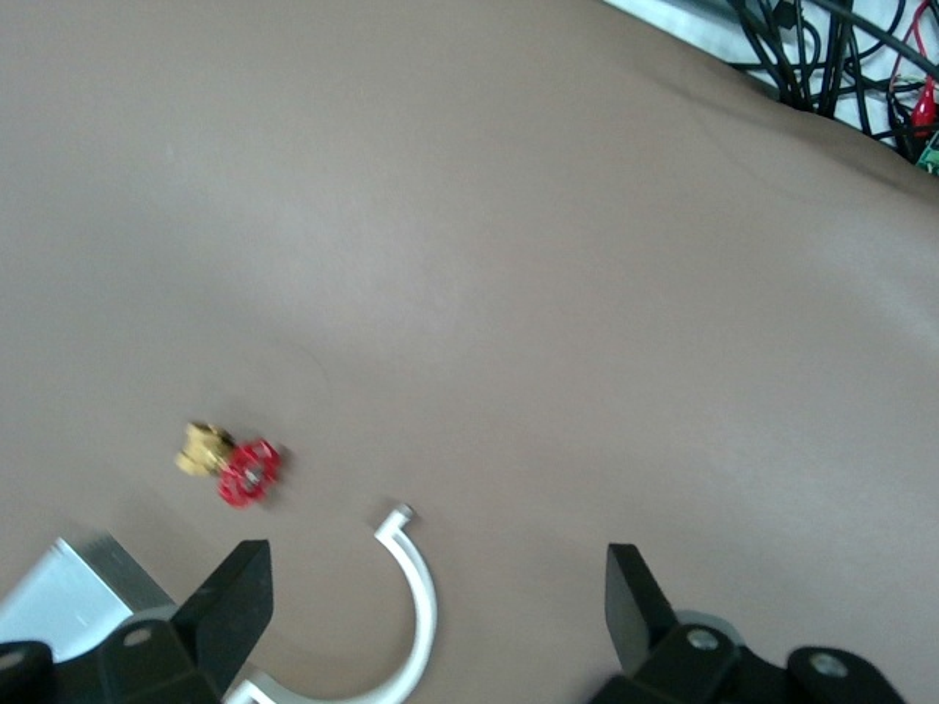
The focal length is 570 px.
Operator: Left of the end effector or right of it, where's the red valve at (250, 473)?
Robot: left
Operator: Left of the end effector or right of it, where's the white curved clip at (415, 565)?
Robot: left
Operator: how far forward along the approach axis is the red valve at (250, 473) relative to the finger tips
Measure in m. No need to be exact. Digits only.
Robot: 0.25
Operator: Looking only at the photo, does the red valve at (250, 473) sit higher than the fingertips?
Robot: yes
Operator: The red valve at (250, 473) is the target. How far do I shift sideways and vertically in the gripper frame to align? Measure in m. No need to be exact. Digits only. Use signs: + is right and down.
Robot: [-0.15, 0.04]
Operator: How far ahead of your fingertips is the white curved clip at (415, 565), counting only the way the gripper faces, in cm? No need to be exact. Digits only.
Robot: 24
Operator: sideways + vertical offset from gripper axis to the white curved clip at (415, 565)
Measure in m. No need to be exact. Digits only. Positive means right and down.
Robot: [-0.03, 0.11]
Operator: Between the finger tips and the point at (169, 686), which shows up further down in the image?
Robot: the point at (169, 686)
